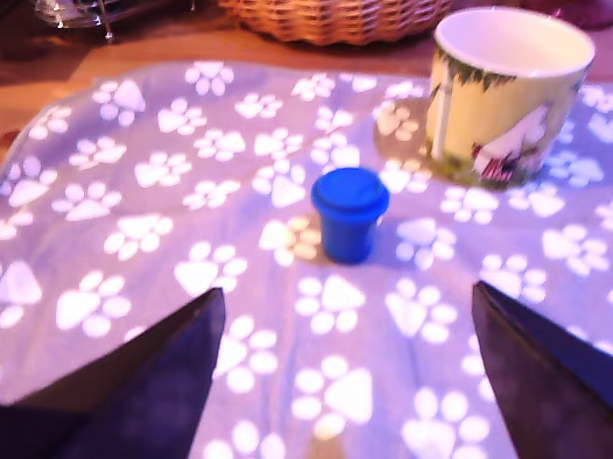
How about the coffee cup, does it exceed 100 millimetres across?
Nope.
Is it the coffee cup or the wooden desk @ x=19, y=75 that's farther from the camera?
wooden desk
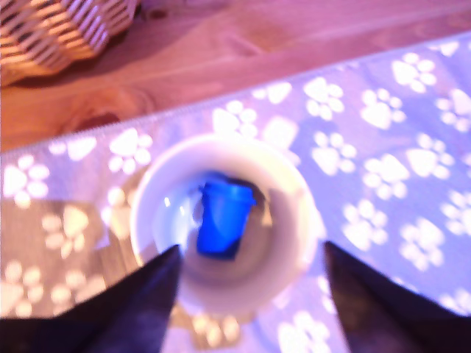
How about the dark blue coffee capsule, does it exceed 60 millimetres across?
Nope.
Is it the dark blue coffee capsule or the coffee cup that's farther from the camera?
dark blue coffee capsule
